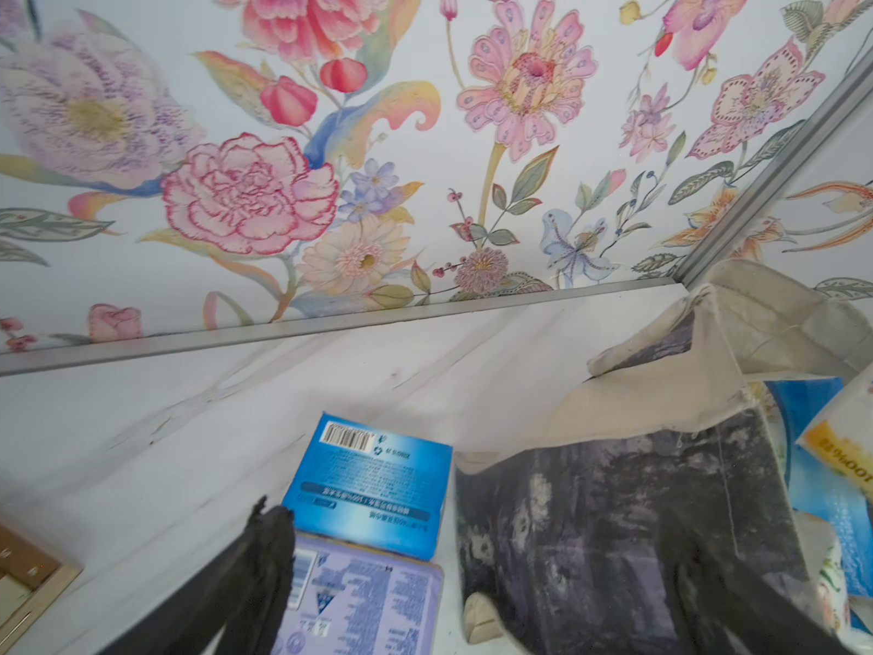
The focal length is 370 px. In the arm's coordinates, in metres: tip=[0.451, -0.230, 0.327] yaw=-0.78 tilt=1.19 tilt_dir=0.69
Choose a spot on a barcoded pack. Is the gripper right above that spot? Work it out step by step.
Barcoded pack: pixel (366, 492)
Where the gripper would land: (393, 611)
Gap right in the image ≈ -0.035 m
Gap up in the image ≈ 0.077 m
Image right, in the arm's axes = (cos(yaw), sin(yaw)) = (cos(-0.78), sin(-0.78)) = (0.711, -0.703)
Image up, in the arm's axes = (-sin(yaw), cos(yaw)) = (0.703, 0.711)
Move = gap right × image right + gap up × image up = -0.035 × (0.711, -0.703) + 0.077 × (0.703, 0.711) = (0.029, 0.079) m
Target = tip + move = (0.451, -0.230) + (0.029, 0.079) = (0.480, -0.151) m
Distance to move = √(0.029² + 0.079²) = 0.084 m
Lined up (within 0.02 m)? 0.084 ≥ 0.02, so no
